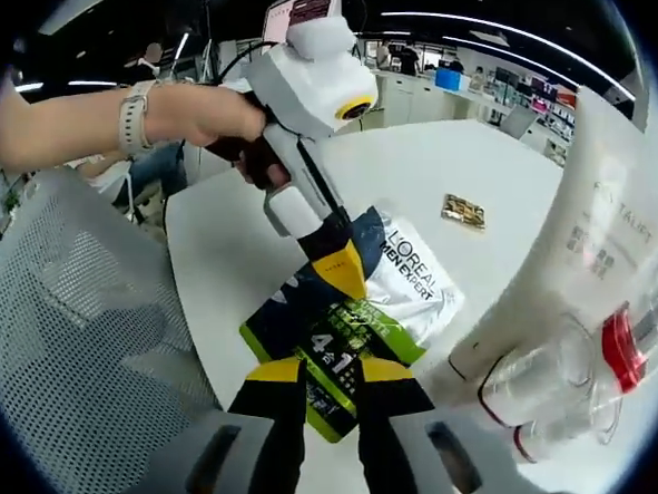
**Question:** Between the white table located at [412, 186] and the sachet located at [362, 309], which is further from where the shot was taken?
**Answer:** The white table is more distant.

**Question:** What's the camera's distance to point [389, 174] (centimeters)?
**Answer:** I'd estimate 34.6cm.

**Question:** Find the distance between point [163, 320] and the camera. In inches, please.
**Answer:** It's 6.7in away.

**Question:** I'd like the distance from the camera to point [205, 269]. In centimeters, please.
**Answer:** Roughly 21.4cm.

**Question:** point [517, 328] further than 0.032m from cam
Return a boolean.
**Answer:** true

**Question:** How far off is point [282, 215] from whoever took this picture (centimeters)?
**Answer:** Depth: 13.4cm.

